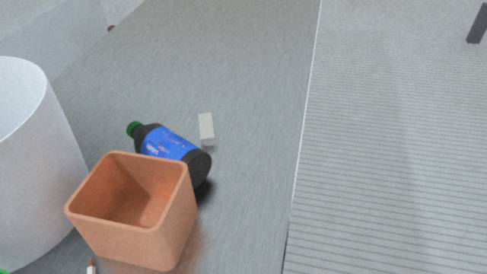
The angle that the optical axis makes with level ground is 44°.
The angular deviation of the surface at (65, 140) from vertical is 3°.
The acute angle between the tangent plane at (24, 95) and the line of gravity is 3°.
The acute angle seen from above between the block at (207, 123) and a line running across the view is 81°.
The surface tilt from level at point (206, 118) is 0°.
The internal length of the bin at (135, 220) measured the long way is 11.1 centimetres.
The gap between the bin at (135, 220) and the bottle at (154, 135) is 0.7 centimetres.
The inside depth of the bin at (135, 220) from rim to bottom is 9.0 centimetres.
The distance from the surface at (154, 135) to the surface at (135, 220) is 12.8 centimetres.
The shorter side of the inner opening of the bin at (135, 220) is 9.5 centimetres.
